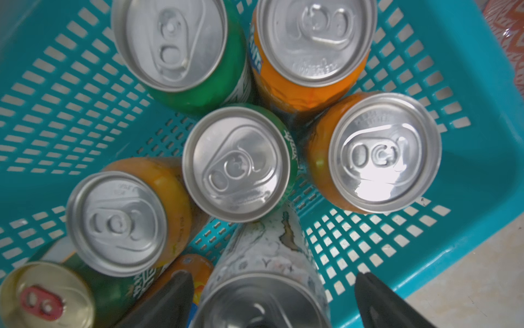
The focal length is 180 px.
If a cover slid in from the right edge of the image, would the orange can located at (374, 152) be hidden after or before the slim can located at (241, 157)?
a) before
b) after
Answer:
a) before
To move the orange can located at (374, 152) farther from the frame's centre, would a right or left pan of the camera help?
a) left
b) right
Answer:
a) left
